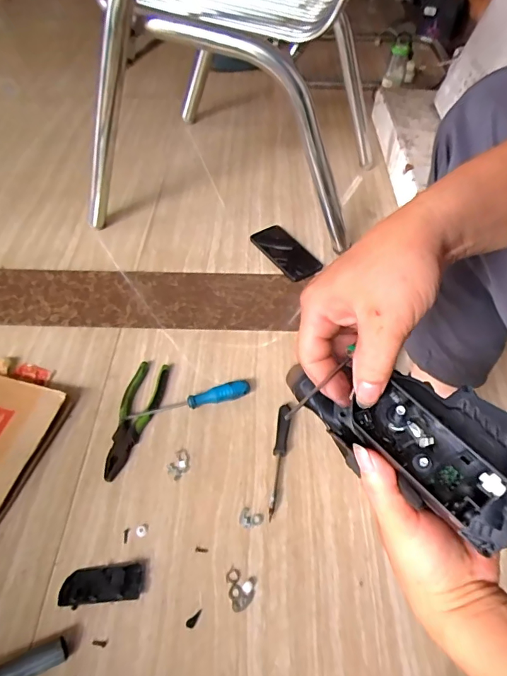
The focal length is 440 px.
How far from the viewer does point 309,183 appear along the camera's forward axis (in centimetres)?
114.3

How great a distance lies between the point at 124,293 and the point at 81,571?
1.616 feet

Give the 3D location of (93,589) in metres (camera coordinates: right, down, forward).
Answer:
(-0.195, 0.306, 0.537)

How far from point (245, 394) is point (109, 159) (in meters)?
0.557

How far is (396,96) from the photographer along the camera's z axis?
1.273 meters

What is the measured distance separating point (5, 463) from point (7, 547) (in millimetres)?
109

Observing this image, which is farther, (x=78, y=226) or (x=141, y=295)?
(x=78, y=226)

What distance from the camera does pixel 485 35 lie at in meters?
1.059

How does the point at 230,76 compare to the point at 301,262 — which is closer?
the point at 301,262

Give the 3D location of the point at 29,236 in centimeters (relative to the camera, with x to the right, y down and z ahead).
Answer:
(-48.1, -21.9, 94.9)

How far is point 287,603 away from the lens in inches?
20.95

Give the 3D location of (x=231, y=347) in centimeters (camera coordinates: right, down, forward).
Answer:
(-3.8, 1.6, 77.9)

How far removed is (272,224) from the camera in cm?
100.9

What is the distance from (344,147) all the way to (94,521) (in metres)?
1.140

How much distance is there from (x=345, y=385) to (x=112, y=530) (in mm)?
440

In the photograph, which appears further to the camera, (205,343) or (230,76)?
(230,76)

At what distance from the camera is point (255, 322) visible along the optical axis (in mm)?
818

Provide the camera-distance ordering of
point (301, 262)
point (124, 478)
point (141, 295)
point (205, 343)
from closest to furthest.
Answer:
point (124, 478)
point (205, 343)
point (141, 295)
point (301, 262)

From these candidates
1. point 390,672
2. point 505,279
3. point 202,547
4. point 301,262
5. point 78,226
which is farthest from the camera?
point 301,262

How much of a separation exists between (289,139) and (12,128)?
0.798 m

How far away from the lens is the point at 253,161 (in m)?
1.215

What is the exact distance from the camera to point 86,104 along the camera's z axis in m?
1.438

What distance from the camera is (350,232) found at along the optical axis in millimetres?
955
